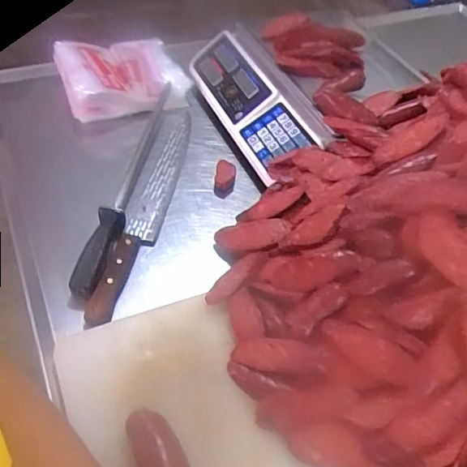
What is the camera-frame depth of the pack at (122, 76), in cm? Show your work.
Edges: (62, 83), (191, 80)
True size parallel to the image plane ≈ 20.7 cm
Apparent size = sqrt((191 - 62)^2 + (83 - 80)^2) = 129 px
Focal length ≈ 490 px
Depth = focal length * true size / apparent size = 490 * 20.7 / 129 = 78.6 cm
